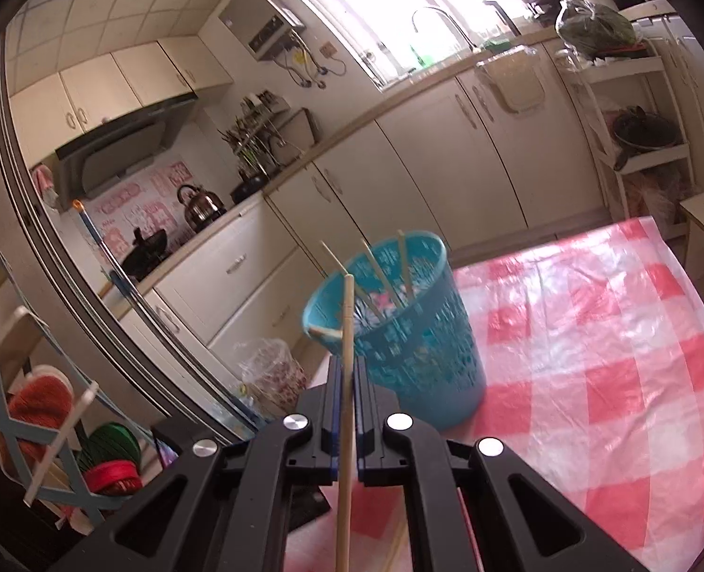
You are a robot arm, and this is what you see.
Input: Along the viewing direction, how far away is the surface at (383, 54)? Use meters.
Output: approx. 1.25 m
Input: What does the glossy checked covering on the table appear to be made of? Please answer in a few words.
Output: Thin plastic sheeting
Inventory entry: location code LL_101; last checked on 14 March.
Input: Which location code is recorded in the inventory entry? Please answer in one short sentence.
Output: The recorded location code is LL_101.
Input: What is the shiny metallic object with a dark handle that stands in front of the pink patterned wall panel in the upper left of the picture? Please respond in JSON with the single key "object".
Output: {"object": "kettle"}
Input: Give the depth of the basket near (409, 338) relative to the camera. Use meters.
Output: approx. 0.19 m
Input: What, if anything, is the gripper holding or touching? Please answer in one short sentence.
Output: The gripper is holding a thin wooden stick between its jaws.
